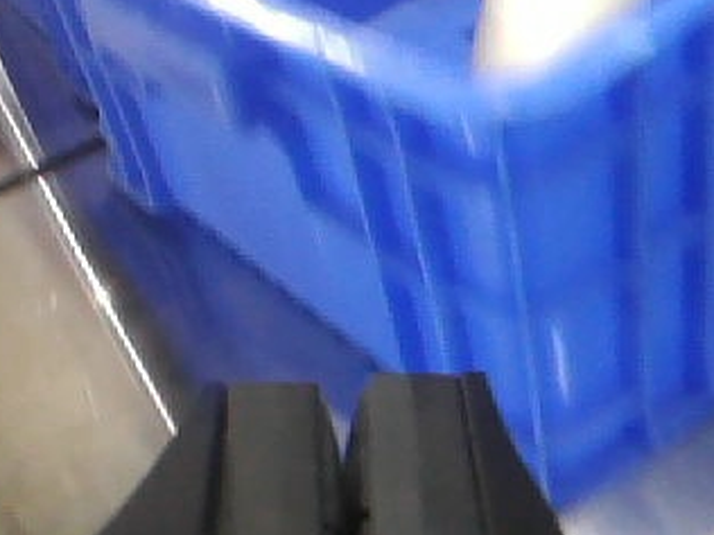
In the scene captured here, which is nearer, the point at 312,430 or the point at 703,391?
the point at 312,430

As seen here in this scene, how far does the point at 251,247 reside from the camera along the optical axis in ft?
1.527

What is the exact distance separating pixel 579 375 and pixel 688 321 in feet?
0.153

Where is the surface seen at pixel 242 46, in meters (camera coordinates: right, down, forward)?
(-0.035, -0.068, 0.337)

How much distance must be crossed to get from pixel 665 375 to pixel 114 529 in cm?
29.1

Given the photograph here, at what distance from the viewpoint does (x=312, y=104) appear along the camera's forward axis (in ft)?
1.074

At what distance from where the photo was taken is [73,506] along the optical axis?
0.409 m

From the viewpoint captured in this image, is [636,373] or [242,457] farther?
[636,373]

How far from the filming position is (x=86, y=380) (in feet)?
1.497

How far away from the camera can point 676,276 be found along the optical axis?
0.338 metres

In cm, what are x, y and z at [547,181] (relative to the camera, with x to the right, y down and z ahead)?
(4.9, -2.2, 28.4)

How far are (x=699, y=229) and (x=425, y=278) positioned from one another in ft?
0.275

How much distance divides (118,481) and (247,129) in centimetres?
14.8

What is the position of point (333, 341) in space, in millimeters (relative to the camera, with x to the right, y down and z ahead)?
(-9, 29, 445)

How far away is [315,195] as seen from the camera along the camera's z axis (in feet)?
1.193

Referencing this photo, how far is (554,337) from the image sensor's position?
1.045ft

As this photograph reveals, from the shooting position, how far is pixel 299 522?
9.5cm

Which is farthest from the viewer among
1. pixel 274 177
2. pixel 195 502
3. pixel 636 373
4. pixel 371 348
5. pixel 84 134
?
pixel 84 134

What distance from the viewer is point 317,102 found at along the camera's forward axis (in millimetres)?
324

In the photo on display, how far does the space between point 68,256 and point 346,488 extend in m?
0.438

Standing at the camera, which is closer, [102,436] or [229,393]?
[229,393]

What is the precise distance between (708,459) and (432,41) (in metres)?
0.294

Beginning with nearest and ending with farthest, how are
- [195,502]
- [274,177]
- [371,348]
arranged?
1. [195,502]
2. [274,177]
3. [371,348]
